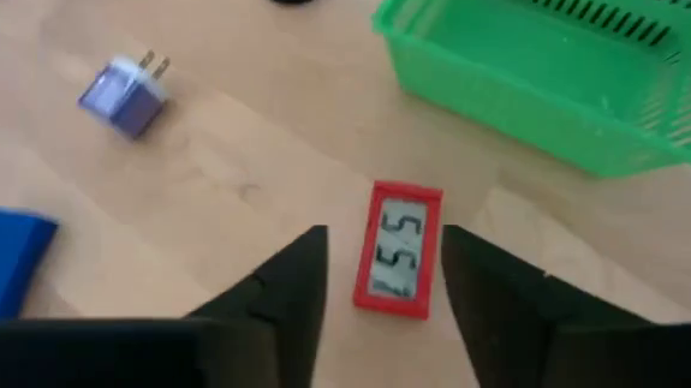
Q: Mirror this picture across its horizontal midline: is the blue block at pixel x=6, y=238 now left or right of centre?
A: Left.
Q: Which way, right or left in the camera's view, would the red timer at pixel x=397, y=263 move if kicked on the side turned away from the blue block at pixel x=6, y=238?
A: Left.
